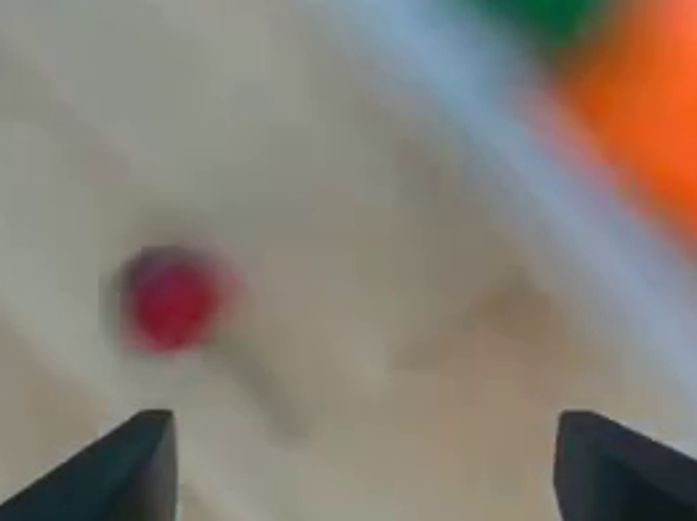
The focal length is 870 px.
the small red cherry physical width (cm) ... 2
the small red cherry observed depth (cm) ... 19
